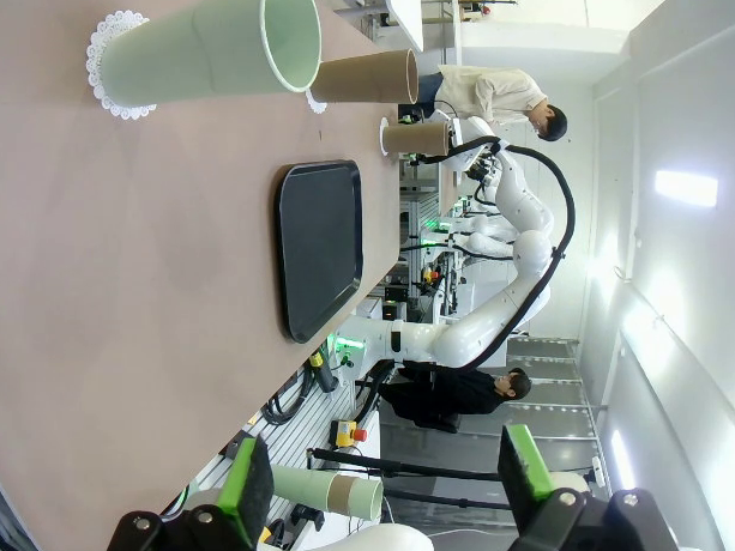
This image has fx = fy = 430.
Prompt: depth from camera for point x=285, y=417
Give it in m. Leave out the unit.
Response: 0.928

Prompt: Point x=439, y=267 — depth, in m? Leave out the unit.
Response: 2.958

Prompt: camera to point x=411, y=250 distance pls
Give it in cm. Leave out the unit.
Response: 268.7

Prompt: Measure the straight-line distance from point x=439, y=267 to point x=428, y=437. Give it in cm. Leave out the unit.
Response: 235.5

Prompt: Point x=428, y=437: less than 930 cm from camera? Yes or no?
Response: Yes

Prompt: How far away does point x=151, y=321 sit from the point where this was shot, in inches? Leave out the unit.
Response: 13.9

